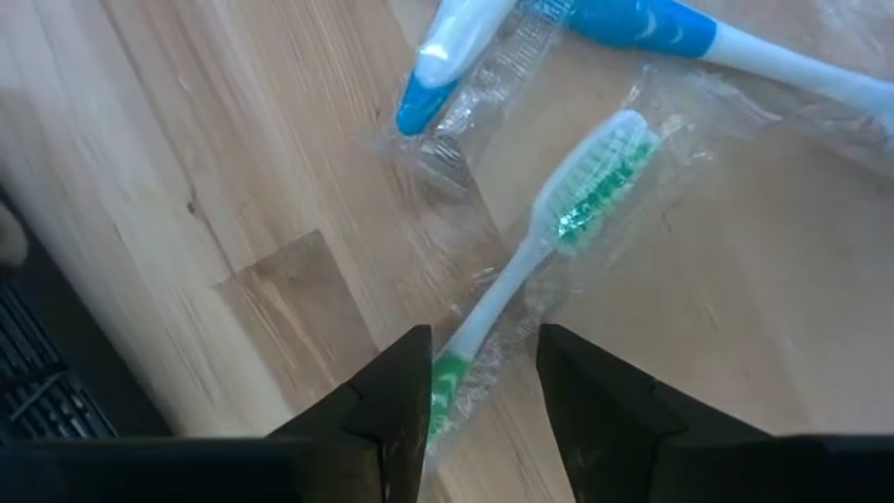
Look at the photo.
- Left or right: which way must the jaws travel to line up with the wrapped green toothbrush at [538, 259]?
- Going by the photo, right.
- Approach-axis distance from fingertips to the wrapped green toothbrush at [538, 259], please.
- 5 mm or so.
